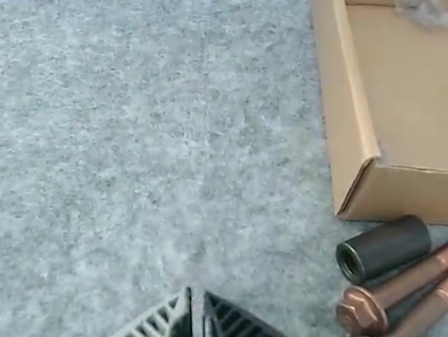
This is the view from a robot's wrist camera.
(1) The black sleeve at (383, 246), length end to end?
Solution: 1.5 inches
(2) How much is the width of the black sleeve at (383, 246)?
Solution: 0.7 inches
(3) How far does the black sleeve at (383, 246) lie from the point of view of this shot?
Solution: 7.0 inches
